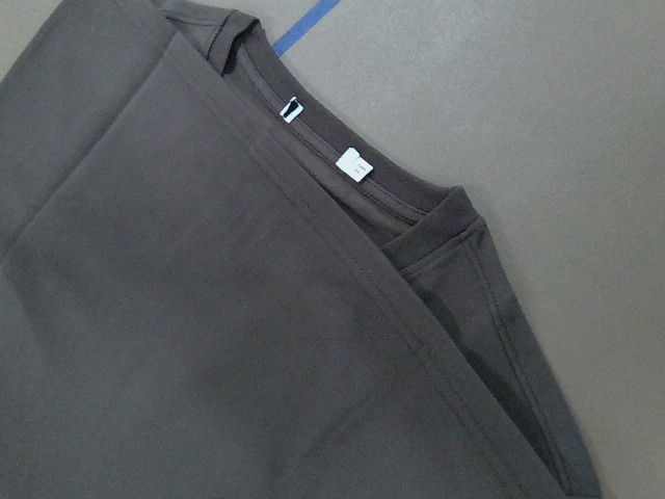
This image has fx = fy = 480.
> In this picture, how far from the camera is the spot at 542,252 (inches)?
roughly 9 inches
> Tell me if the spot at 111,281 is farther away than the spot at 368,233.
yes
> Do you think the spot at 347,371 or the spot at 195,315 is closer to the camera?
the spot at 347,371
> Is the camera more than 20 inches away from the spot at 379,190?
no
